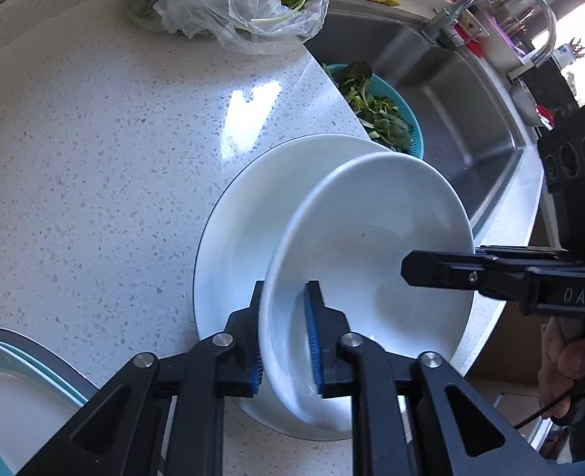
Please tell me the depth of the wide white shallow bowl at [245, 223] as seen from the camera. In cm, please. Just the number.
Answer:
13.6
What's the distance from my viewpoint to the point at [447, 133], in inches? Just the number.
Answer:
34.5
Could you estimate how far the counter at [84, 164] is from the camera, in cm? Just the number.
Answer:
18.3
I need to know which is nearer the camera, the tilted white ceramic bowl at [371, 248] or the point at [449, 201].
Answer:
point at [449, 201]
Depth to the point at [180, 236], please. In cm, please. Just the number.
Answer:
20.9
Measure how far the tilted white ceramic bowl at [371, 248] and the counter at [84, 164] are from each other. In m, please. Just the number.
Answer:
0.259
